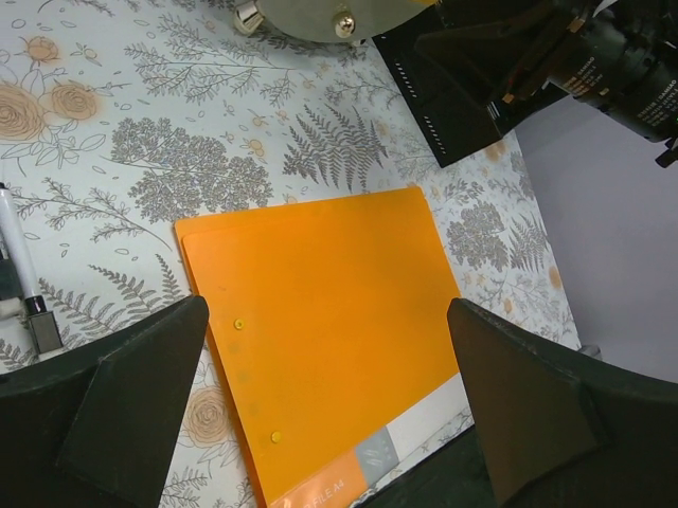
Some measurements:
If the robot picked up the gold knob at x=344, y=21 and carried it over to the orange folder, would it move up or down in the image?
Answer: Down.
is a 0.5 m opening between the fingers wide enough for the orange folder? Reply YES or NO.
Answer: YES.
